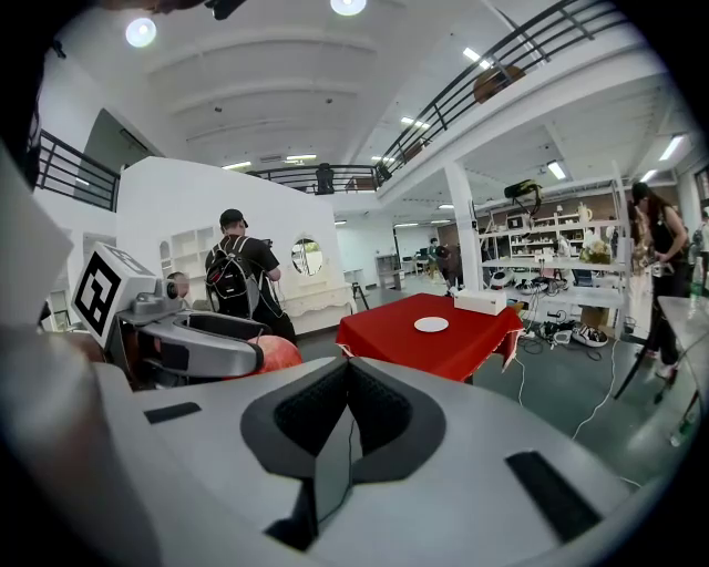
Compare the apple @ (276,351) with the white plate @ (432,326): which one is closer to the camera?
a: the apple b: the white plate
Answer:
a
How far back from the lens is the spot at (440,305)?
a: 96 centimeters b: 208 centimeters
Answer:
a
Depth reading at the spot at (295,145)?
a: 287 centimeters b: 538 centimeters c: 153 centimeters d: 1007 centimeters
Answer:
b
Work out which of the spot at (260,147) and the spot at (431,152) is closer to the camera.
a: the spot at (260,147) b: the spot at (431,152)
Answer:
b
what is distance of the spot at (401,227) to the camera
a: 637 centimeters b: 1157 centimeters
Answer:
a
